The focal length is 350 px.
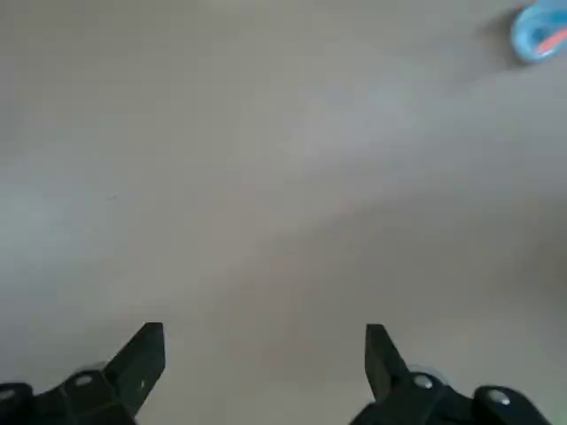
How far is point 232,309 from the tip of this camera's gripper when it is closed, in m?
0.298

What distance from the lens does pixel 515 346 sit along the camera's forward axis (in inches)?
21.58

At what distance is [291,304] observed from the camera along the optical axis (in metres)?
0.457

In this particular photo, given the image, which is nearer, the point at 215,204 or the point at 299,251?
the point at 215,204

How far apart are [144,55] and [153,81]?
0.030m

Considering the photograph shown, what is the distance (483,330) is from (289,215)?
14.26 inches

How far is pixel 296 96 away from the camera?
44.1 cm

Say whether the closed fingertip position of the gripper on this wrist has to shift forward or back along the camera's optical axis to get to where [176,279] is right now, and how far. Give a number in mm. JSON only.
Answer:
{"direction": "forward", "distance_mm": 266}

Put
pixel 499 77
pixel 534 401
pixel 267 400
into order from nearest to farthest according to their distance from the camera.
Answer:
pixel 267 400 → pixel 499 77 → pixel 534 401

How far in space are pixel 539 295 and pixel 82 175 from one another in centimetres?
68.6

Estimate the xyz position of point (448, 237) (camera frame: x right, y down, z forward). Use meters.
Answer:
(0.242, 0.030, 0.506)

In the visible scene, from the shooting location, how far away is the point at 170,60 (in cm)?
40.4

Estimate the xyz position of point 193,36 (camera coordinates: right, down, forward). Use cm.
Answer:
(-10.9, -21.6, 40.8)

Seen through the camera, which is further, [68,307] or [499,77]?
[499,77]

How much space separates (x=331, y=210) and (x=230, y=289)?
0.168 metres

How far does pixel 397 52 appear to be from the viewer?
0.469 meters

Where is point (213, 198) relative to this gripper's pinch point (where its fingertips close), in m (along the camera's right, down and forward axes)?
(-0.080, -0.074, 0.270)

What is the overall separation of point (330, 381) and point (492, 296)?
28.6cm

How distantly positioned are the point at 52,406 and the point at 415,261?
0.475 m

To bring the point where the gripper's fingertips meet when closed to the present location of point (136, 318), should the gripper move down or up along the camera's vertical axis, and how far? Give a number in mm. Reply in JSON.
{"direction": "down", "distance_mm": 72}

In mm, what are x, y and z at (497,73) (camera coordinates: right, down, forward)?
(316, -214, 507)

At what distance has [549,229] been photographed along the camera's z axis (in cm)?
54.9

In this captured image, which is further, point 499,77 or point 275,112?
point 499,77

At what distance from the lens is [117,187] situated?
0.400 m

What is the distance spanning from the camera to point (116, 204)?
40.1 centimetres

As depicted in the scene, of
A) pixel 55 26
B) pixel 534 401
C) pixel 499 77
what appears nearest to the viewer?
pixel 55 26

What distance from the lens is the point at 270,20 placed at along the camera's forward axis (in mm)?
427
